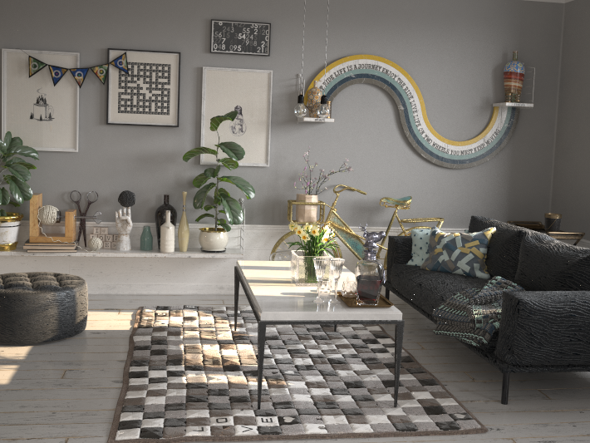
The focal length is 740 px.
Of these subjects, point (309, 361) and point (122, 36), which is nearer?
point (309, 361)

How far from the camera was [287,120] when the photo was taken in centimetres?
619

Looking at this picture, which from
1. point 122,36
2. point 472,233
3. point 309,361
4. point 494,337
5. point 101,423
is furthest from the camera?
point 122,36

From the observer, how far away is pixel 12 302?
451cm

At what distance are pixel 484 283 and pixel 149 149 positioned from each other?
113 inches

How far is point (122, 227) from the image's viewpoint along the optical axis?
19.3ft

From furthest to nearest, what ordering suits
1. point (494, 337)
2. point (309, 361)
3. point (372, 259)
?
point (309, 361), point (494, 337), point (372, 259)

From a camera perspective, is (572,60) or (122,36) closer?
(122,36)

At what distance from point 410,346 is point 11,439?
2.61m

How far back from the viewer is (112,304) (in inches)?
226

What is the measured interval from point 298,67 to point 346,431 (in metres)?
3.56

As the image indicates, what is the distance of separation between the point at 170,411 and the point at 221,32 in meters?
3.46

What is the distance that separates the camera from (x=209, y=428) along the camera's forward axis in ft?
11.0

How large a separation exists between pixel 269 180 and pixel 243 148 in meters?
0.49

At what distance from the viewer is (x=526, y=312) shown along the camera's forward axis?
376 centimetres

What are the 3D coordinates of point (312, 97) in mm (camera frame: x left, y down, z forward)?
(-148, -1023, 6041)

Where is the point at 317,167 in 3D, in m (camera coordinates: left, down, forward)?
(-0.19, -0.46, 6.28)

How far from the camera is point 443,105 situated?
6.39 metres

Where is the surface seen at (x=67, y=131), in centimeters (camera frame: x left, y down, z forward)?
(182, -72, 589)

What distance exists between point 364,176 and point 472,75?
131cm

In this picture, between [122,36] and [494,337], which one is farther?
[122,36]

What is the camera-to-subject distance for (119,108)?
5.93m

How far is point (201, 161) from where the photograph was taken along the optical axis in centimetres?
608
